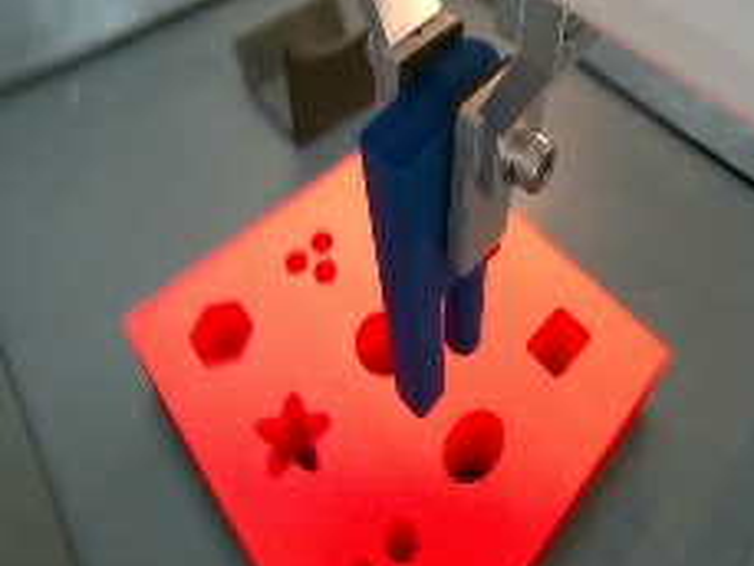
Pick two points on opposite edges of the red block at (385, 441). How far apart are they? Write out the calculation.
Actual span ≈ 23.1 cm
Edge pixels: (242, 545), (597, 287)
Span in the image = √((597 − 242)² + (545 − 287)²) = 439 px
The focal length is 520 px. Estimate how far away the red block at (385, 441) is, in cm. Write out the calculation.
Distance from the camera = focal length × actual span / span in the image = 520 × 23.1 / 439 = 27.4 cm
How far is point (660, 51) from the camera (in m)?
0.067
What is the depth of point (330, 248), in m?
0.333
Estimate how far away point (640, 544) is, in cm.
29.5
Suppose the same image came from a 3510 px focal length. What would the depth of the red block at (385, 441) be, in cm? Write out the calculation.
Distance from the camera = focal length × actual span / span in the image = 3510 × 23.1 / 439 = 184.7 cm
